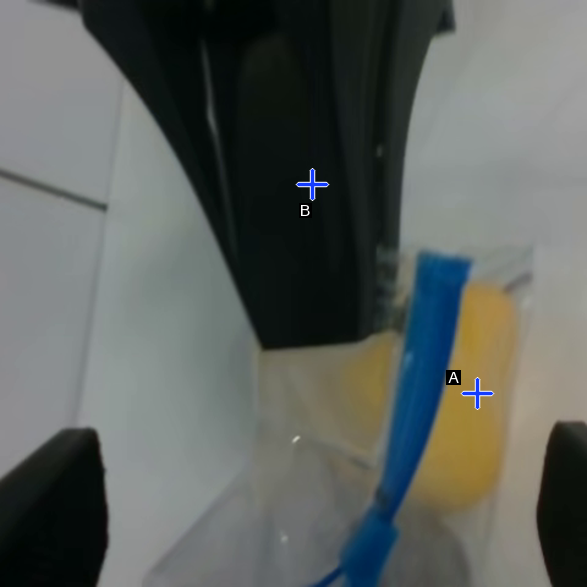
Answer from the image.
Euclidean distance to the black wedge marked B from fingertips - 5.0 cm
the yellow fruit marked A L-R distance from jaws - 6.0 cm to the right
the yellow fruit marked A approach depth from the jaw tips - 13.3 cm
